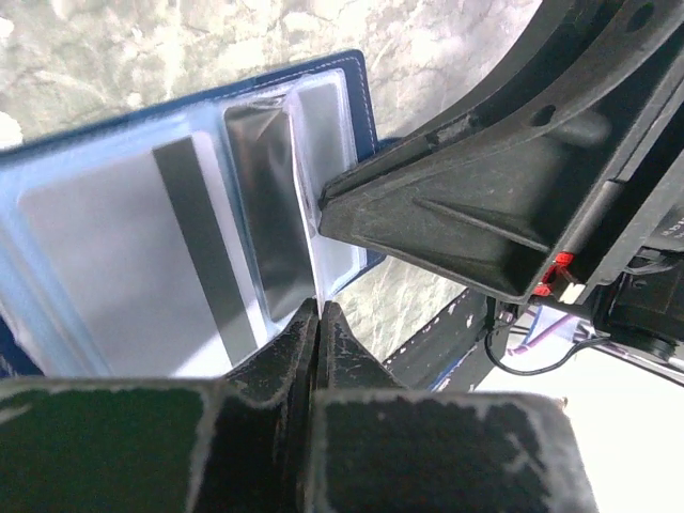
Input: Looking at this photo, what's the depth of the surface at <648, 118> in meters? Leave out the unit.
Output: 0.118
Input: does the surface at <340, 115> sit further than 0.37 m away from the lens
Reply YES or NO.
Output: NO
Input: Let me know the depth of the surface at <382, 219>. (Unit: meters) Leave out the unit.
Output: 0.152
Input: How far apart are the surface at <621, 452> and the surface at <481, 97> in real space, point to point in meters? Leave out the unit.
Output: 1.070
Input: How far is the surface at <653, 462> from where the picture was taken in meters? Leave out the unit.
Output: 0.893
